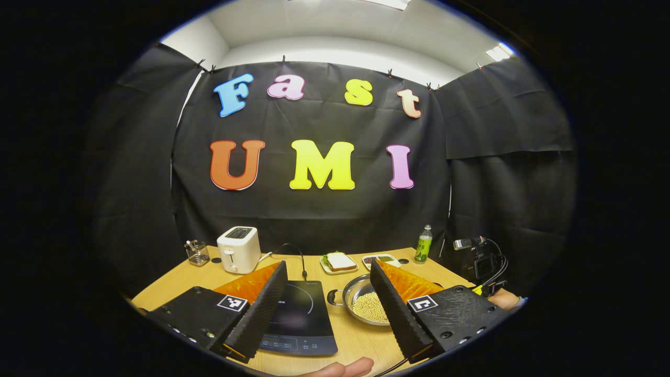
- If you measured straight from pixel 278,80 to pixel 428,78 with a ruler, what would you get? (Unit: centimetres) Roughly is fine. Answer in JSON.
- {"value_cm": 127}
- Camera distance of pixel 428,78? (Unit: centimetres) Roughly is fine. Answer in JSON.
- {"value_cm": 99}
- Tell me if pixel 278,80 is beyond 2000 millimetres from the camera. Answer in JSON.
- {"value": false}
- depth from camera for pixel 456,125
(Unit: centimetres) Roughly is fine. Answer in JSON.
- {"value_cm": 87}
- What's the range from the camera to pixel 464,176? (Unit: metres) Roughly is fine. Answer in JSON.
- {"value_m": 0.83}
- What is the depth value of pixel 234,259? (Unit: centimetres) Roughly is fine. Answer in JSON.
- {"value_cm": 46}
